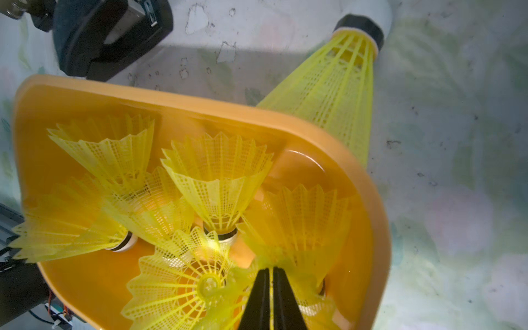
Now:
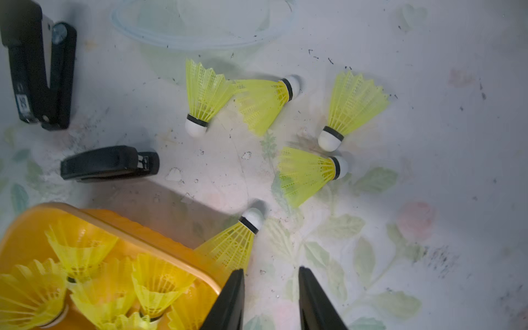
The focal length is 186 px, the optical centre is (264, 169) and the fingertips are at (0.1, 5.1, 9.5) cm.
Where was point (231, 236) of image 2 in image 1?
[327, 54]
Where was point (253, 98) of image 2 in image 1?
out of view
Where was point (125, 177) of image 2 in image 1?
[135, 53]
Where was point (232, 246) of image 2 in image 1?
[335, 69]
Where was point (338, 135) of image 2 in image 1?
out of view
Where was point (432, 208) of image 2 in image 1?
out of view
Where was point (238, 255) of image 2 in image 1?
[354, 83]
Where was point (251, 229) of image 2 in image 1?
[371, 34]
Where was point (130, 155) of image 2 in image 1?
out of view
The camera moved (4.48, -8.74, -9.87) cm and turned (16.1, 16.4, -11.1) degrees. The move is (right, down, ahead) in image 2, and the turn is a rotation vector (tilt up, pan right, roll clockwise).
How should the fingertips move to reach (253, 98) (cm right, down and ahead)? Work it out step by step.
Same point in image 1: out of view, so can't triangulate
Depth by eye ≈ 23.2 cm
Right of the camera ≈ -1.5 cm
Down from the camera ≈ -8.3 cm
Offset = (right, down, depth) − fingertips = (-1.5, -8.3, 23.2) − (0.1, 5.1, 9.5) = (-1.6, -13.4, 13.7) cm
Between the fingers? no
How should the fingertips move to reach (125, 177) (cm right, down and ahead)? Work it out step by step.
Same point in image 1: (135, 53)
Lens distortion: small
Corrected for the turn = (135, 53) rotated by (-16.1, -16.4, 11.1) degrees = (92, 69)
Disparity in y = 69 − 177 = -108 px
Pixels from centre = 69 − 169 = -100 px
Depth = (focal length × move down − pixels from centre × move ahead) / disparity = (186 × (-8.74) − (-100) × (-9.87)) / (-108) = (-1625.64 − 987) / (-108) = -2612.64 / (-108) = 24.2 cm
Right of the camera ≈ -18.3 cm
Down from the camera ≈ 1.0 cm
Offset = (right, down, depth) − fingertips = (-18.3, 1.0, 24.2) − (0.1, 5.1, 9.5) = (-18.4, -4.1, 14.7) cm
Between the fingers? no
